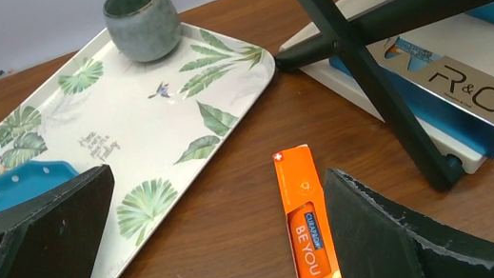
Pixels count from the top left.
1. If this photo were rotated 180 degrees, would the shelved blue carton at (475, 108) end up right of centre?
no
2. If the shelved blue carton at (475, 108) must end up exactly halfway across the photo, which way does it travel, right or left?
left
